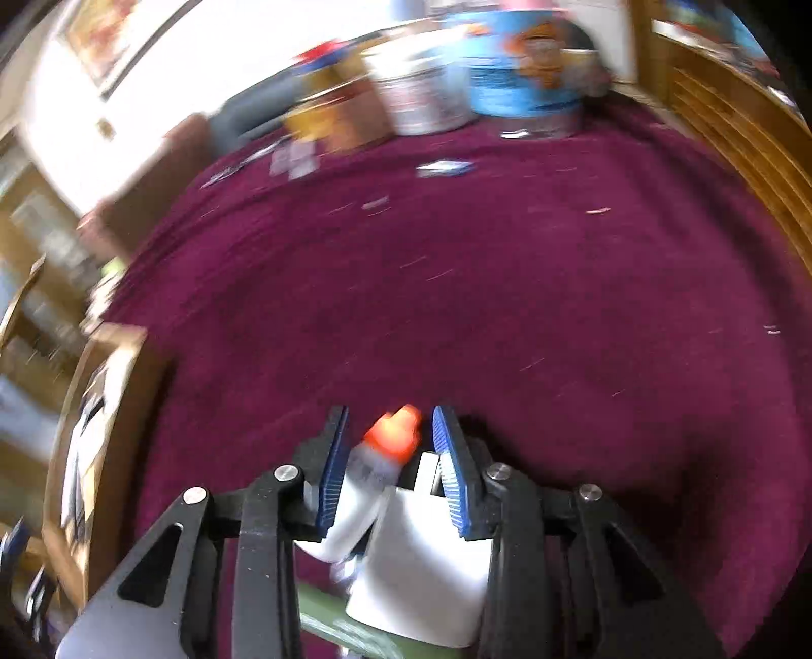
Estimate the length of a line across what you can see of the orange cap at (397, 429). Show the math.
Actual size ≈ 1.8 cm
Endpoints: (379, 417), (418, 444)
Size in the image = √((418 − 379)² + (444 − 417)²) = 47 px
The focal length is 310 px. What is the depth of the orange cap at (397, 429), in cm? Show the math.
Depth = focal length × actual size ÷ size in the image = 310 × 1.8 ÷ 47 = 11.9 cm
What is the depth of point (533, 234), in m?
0.17
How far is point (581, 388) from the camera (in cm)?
11.7
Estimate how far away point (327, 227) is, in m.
0.24
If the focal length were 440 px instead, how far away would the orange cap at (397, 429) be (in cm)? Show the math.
Depth = focal length × actual size ÷ size in the image = 440 × 1.8 ÷ 47 = 16.9 cm
